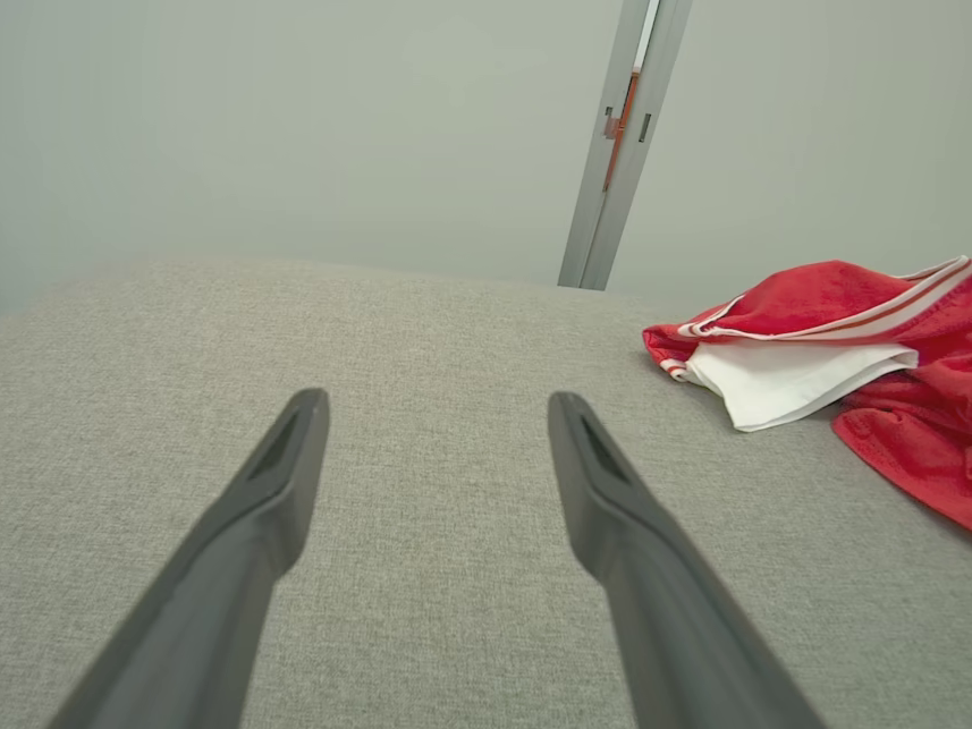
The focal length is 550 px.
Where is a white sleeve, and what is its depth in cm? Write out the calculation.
Position in the image: (776, 381)
Endpoints: (799, 342), (799, 418)
Size in the image = 418 − 342 = 76 px
Real size ≈ 4.7 cm
Distance from the camera = focal length × real size / size in the image = 550 × 4.7 / 76 = 34.0 cm
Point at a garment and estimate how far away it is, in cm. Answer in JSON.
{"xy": [962, 347], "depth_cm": 29.7}
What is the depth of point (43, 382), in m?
0.316
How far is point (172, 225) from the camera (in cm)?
81.5
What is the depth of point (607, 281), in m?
0.831
